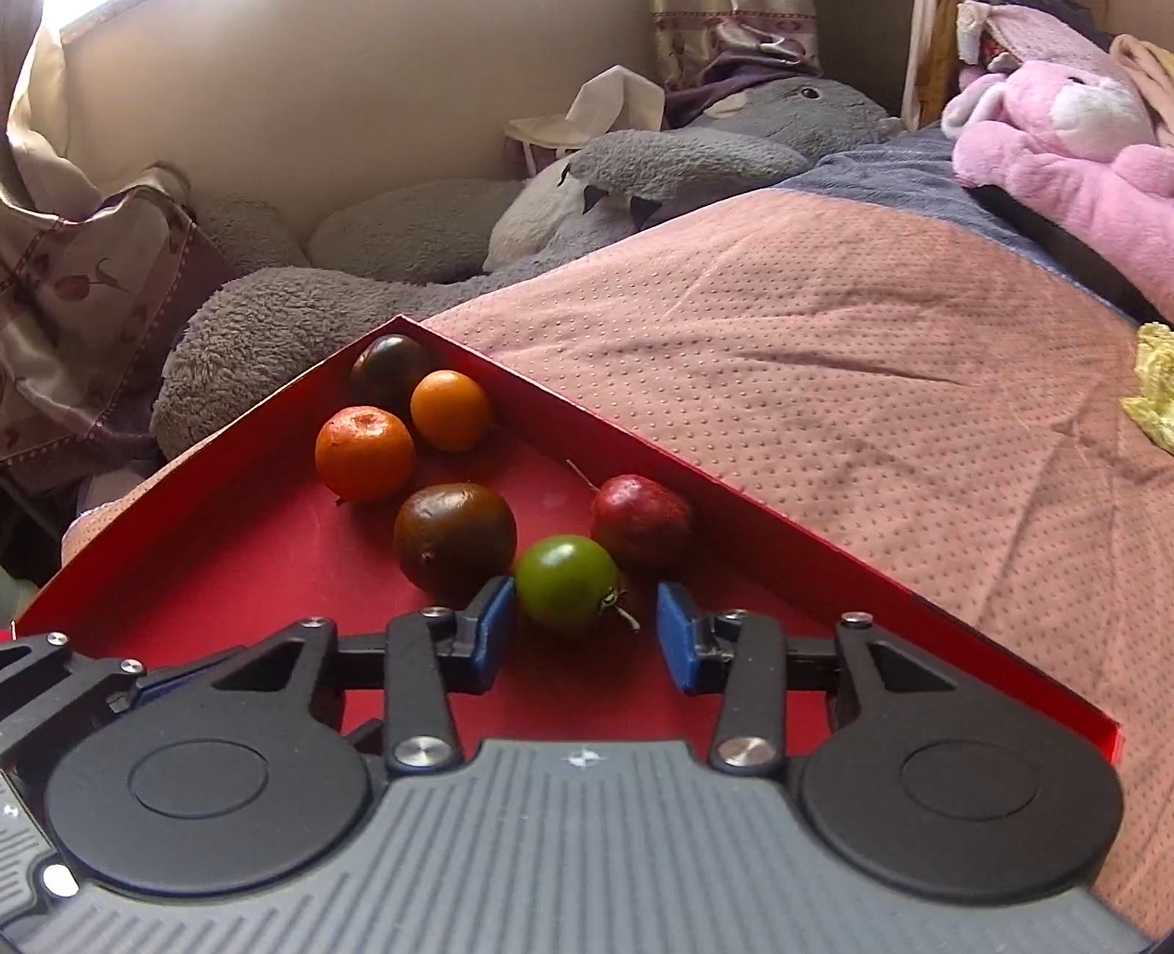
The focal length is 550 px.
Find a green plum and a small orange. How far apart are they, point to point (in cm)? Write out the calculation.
Green plum: pixel (567, 584), depth ≈ 15.4 cm
Small orange: pixel (450, 408), depth ≈ 21.1 cm
Difference in the image plane ≈ 7.4 cm
Depth difference = 21.1 - 15.4 = 5.7 cm
Distance = √(difference in the image plane² + depth difference²) = √(7.4² + 5.7²) = 9.3 cm
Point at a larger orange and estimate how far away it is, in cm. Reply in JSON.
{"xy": [365, 453], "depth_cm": 19.1}
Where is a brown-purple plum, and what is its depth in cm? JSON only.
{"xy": [453, 538], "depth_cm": 16.1}
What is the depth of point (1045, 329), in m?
0.253
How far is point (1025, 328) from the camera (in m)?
0.257
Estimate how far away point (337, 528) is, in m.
0.202
